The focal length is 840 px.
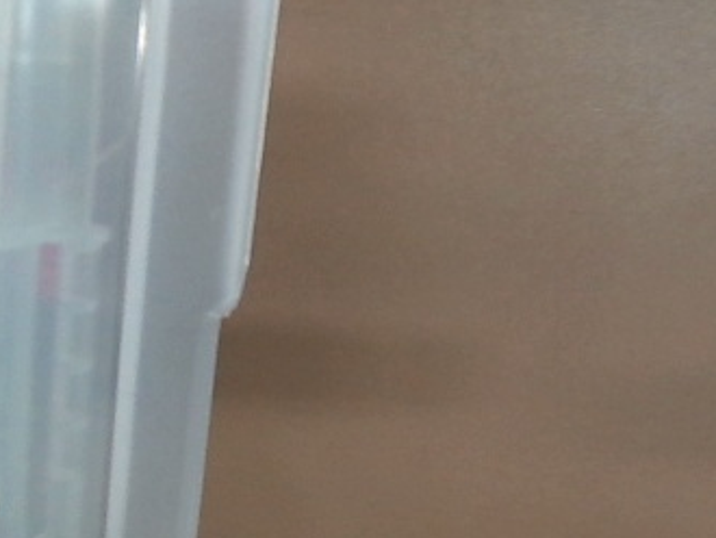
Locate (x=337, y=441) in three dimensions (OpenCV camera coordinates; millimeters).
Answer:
(-8, 66, 320)

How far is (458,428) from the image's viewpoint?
1.046ft

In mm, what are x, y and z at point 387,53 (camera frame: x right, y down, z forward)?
(10, -74, 289)

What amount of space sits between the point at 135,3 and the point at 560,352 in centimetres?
20.3

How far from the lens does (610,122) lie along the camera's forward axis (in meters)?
0.293

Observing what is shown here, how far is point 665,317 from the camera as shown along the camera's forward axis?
308 millimetres

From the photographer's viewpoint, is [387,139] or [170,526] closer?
[170,526]

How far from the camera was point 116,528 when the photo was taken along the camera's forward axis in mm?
157

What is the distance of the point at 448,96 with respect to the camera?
29.2 cm

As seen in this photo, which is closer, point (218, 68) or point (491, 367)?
point (218, 68)

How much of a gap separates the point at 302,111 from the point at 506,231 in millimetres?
84

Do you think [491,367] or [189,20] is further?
[491,367]

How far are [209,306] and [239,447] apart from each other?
0.175 metres

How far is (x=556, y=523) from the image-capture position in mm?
326

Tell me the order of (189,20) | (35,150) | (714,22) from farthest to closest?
(714,22) > (35,150) > (189,20)

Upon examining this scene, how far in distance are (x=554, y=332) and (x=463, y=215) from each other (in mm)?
56

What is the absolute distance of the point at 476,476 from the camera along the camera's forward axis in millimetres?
323

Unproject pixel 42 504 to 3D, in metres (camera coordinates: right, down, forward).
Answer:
(-0.069, 0.052, 0.186)

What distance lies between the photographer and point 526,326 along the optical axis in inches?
12.20

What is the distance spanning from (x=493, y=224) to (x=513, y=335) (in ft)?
0.140

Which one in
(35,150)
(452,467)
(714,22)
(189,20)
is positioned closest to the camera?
(189,20)

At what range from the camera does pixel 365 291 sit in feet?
1.009

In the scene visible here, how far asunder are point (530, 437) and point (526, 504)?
2.8cm
